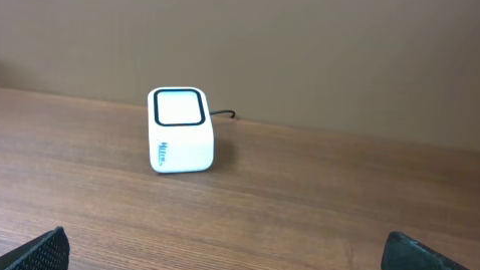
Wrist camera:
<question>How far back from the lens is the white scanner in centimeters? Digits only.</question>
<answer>44.9</answer>
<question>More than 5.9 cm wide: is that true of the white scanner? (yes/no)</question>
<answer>yes</answer>
